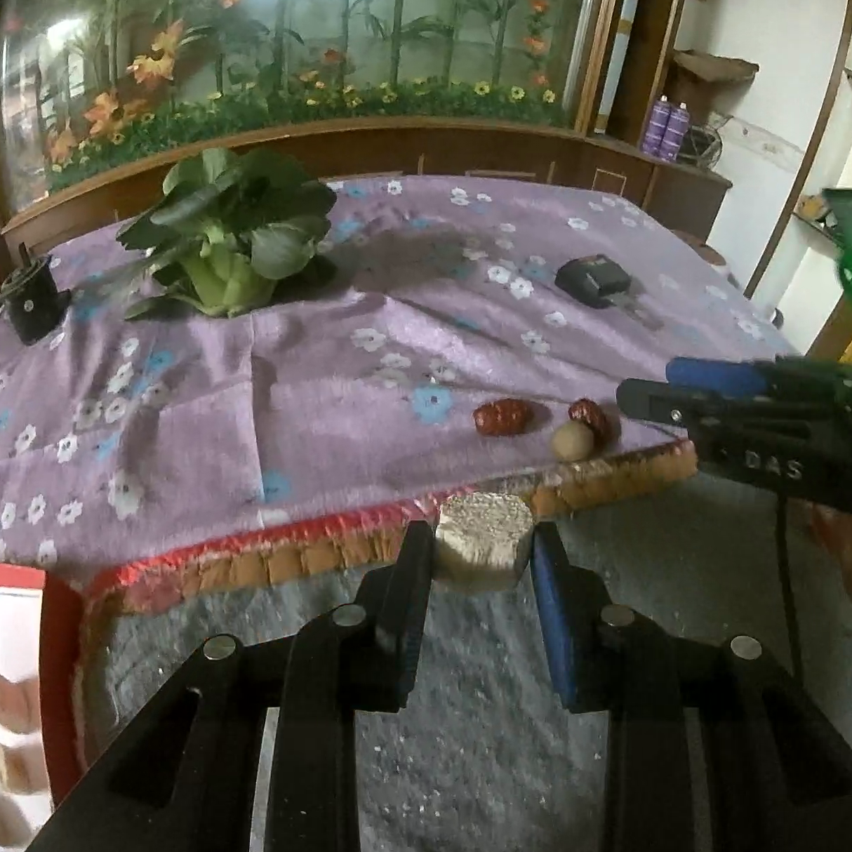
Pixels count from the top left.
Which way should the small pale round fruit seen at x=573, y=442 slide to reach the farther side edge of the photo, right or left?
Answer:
left
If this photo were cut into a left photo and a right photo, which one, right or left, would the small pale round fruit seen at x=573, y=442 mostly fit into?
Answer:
right
